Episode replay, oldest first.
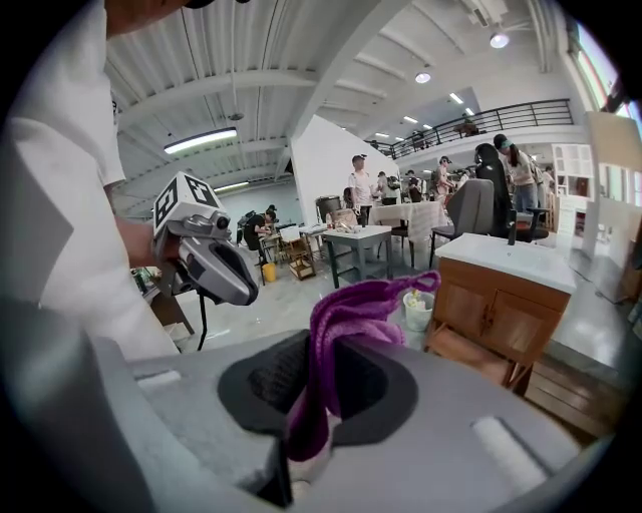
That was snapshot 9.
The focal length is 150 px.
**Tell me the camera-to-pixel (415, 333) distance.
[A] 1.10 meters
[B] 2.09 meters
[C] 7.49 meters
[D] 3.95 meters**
[A]

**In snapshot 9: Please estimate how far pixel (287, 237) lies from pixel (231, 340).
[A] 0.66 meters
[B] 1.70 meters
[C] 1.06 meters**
[B]

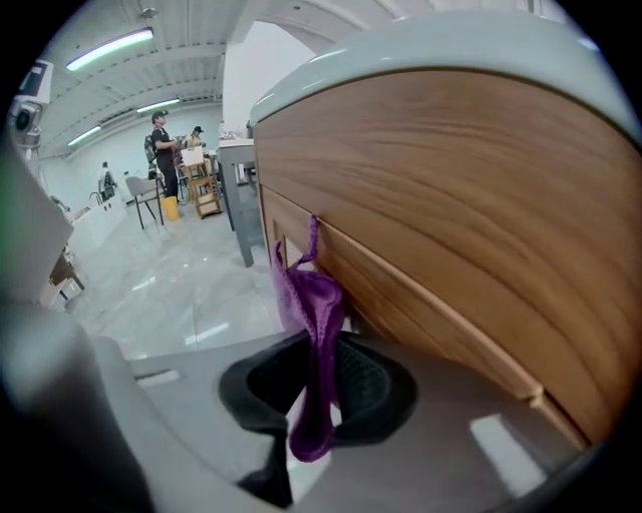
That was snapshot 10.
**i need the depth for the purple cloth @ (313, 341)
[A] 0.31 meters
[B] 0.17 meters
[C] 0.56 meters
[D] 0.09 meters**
[D]

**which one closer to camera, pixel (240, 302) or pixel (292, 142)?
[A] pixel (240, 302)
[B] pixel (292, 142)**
[B]

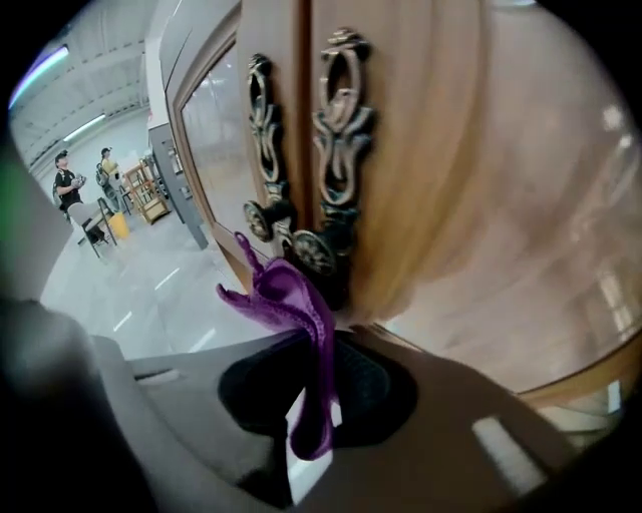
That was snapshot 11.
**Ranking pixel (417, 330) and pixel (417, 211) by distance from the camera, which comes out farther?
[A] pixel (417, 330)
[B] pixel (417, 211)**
[A]

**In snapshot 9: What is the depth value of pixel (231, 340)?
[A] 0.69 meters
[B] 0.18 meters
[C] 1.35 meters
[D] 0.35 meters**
[C]

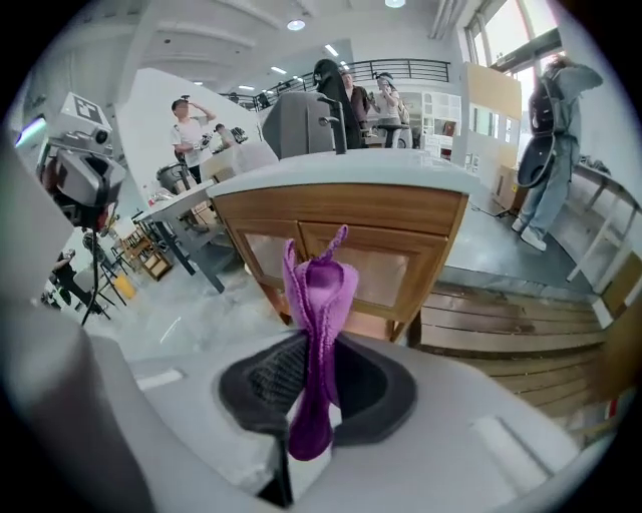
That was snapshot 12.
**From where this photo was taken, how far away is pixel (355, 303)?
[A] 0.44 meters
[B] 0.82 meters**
[A]

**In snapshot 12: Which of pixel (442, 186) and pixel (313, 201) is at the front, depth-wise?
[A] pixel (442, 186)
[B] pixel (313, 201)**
[A]

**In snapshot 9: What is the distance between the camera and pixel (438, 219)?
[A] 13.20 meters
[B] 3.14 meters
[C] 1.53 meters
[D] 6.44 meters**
[C]

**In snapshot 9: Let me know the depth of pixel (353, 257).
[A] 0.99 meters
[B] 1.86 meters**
[B]

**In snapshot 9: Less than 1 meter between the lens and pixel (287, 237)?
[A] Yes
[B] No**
[B]

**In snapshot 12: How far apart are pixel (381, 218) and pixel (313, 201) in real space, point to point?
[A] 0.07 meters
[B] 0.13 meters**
[B]

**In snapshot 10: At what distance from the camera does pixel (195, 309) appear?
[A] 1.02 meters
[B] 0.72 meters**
[B]

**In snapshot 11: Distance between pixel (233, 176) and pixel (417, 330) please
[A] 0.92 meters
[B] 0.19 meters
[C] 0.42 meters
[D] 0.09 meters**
[B]

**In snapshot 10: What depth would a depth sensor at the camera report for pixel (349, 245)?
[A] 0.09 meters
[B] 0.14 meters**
[A]

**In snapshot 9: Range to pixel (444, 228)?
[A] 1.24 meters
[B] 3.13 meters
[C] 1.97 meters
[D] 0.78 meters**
[A]

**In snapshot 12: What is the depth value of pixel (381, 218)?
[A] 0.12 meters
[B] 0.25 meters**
[B]

